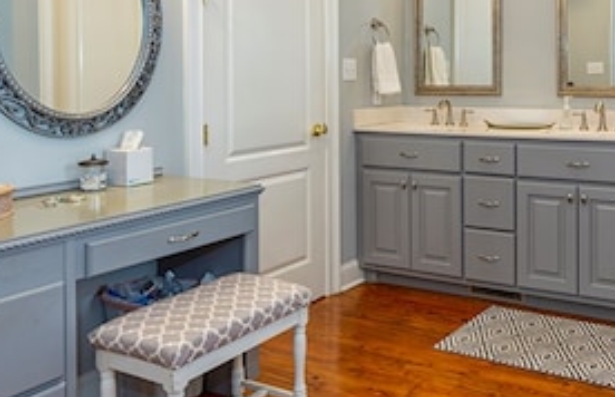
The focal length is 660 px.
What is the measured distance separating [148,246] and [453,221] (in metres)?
1.65

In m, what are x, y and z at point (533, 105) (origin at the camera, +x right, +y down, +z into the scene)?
(1.22, -0.49, 3.41)

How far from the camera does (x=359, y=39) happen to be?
3.55 meters

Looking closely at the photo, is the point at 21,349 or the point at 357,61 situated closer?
the point at 21,349

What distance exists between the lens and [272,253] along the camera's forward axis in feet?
10.6

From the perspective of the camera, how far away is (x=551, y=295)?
3.06 metres

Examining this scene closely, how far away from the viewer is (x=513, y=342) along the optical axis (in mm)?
2801

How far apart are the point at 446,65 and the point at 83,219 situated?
7.68 ft

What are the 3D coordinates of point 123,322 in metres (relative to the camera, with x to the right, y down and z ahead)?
(-0.46, 0.32, 2.02)

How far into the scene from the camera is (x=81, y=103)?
7.89 ft

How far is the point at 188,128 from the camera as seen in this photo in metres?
2.77

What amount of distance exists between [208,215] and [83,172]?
0.45 meters

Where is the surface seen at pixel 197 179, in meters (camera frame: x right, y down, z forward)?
(-0.38, -0.08, 2.60)

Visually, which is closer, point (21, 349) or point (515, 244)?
point (21, 349)

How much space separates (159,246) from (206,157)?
79 centimetres

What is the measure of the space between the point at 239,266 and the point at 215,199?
0.98 feet

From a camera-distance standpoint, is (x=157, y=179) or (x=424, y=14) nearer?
(x=157, y=179)

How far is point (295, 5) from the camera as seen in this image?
316 centimetres

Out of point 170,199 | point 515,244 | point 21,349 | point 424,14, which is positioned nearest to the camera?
point 21,349

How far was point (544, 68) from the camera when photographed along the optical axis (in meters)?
3.34

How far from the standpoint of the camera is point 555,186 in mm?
2929

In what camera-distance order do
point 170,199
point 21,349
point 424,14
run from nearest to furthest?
point 21,349
point 170,199
point 424,14

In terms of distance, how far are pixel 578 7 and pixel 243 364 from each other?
231cm
